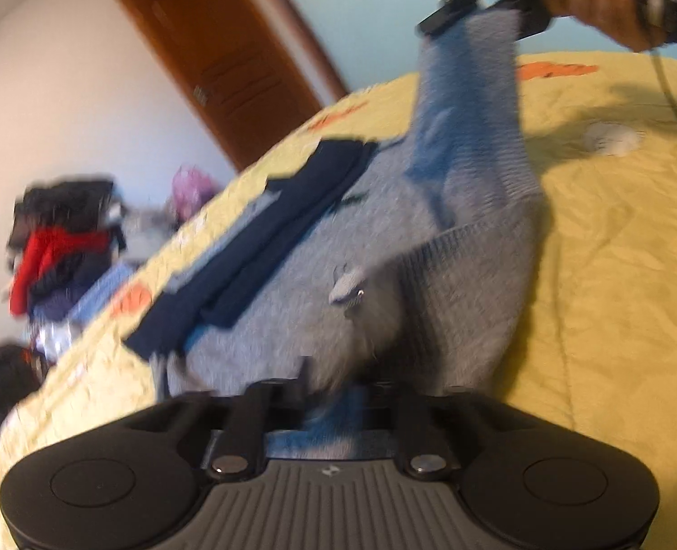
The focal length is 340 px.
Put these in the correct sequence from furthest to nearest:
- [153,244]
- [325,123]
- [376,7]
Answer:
[153,244], [376,7], [325,123]

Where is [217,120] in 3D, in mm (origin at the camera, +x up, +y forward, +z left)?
(1105, 2111, 852)

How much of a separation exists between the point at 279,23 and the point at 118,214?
1.834 m

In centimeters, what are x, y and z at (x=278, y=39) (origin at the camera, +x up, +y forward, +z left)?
(184.2, 214.5, 45.3)

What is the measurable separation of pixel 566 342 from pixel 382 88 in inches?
30.46

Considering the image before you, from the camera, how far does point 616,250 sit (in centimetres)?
14.3

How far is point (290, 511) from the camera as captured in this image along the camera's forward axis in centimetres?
4.6

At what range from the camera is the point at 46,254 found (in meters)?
1.161

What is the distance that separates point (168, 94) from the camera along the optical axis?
74.31 inches

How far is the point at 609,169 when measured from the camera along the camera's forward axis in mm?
185

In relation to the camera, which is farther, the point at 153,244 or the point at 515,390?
the point at 153,244

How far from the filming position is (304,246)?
0.321 m

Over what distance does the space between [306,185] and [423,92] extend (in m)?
0.231

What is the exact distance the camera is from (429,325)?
0.164 meters

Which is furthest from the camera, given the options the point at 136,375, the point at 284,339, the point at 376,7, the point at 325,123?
the point at 376,7

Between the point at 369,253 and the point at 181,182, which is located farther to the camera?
the point at 181,182

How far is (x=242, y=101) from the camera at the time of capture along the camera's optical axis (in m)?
2.165

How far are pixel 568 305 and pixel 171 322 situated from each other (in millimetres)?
331

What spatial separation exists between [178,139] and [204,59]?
62.7 centimetres

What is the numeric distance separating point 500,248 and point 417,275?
5.0 centimetres

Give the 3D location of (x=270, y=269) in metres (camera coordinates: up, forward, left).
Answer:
(0.005, 0.312, 0.064)

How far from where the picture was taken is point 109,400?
0.295m

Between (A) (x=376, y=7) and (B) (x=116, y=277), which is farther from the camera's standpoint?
(A) (x=376, y=7)
